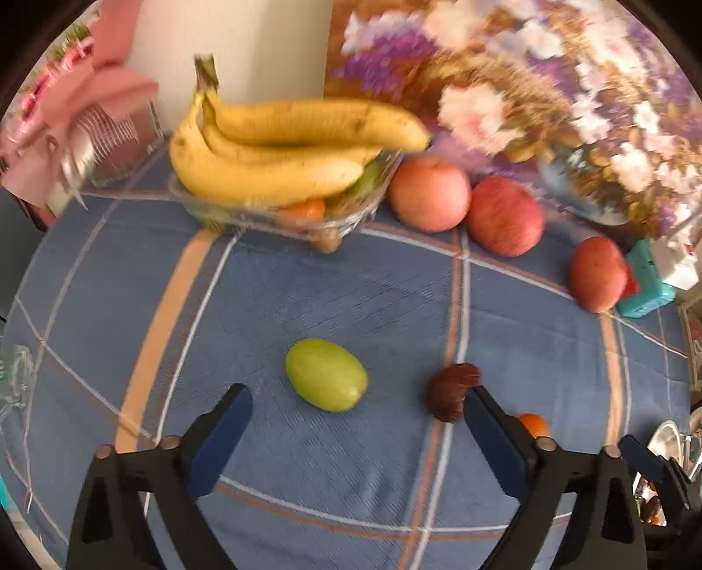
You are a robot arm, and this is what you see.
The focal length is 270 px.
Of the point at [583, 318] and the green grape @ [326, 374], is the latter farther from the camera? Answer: nope
